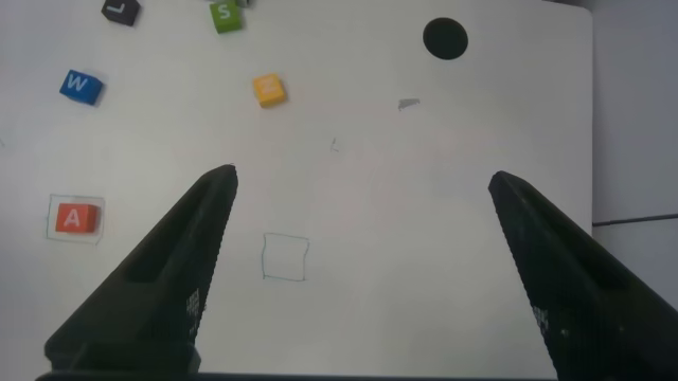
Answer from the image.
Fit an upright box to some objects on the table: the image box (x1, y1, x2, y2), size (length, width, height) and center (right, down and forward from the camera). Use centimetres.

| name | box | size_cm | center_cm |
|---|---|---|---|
| red letter block | [55, 203, 97, 233] | [3.4, 2.8, 1.6] | [-27.5, 3.0, 35.8] |
| blue letter block | [59, 70, 103, 105] | [3.3, 3.1, 1.7] | [-28.5, -11.3, 37.9] |
| yellow letter block | [253, 73, 286, 108] | [3.4, 3.1, 1.6] | [-8.0, -11.4, 39.8] |

